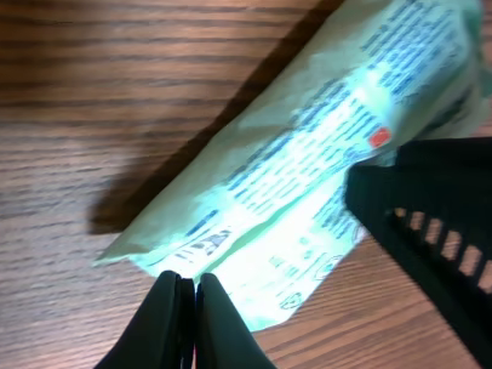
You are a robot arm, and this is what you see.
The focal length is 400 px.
[request] Suppose the arm on whichever side of the frame is closer handles the pale green packet at pixel x=388, y=81. Is that the left-side arm? Answer in JSON.
[reply] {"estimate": "no"}
[request] Right or left: which direction should I push the pale green packet at pixel x=388, y=81 to close its gap with the photo's centre line? Answer in JSON.
[reply] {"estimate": "left"}
